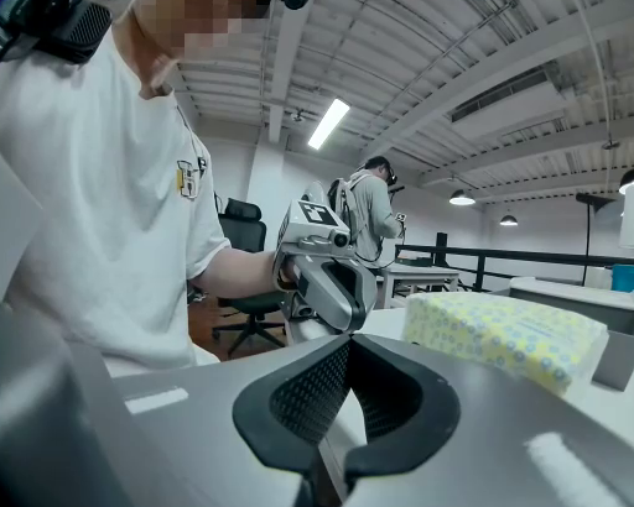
- which one closer to camera, the spot at <347, 199> or the tissue pack at <504, 333>? Answer in a sentence.
- In the depth comparison of the spot at <347, 199> and the tissue pack at <504, 333>, the closer one is the tissue pack at <504, 333>.
- Is the spot at <389, 229> less than 60 centimetres from the camera? Write 1 for yes and 0 for no.
- 0
- In this image, which is closer: the spot at <322, 157> or the spot at <380, 198>? Answer in a sentence.
- Of the two, the spot at <322, 157> and the spot at <380, 198>, the one nearest the camera is the spot at <380, 198>.
- Looking at this photo, what's the depth of the spot at <229, 166> (cm)? Answer in a sentence.
- In camera coordinates, the spot at <229, 166> has a depth of 345.3 centimetres.
- Which of the spot at <296, 260> and the spot at <219, 126> is at the front, depth-wise? Answer in a sentence.
- In the depth comparison of the spot at <296, 260> and the spot at <219, 126>, the closer one is the spot at <296, 260>.
- Could you tell me how far apart the tissue pack at <504, 333> and the spot at <219, 126> really are (cm)? Answer in a sentence.
- The straight-line distance between the tissue pack at <504, 333> and the spot at <219, 126> is 468.8 centimetres.
